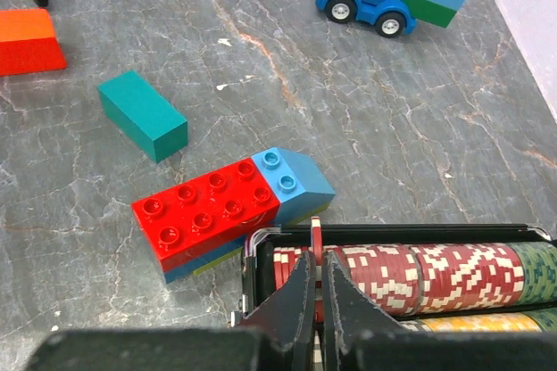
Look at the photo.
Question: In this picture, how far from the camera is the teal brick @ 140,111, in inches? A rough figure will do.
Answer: 9

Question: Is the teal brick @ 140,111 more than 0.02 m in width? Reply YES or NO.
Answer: YES

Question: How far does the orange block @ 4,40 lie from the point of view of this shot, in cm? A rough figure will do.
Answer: 22

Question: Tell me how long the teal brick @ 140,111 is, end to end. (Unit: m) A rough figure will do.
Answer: 0.06

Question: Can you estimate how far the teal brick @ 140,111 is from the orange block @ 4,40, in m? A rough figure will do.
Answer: 0.09

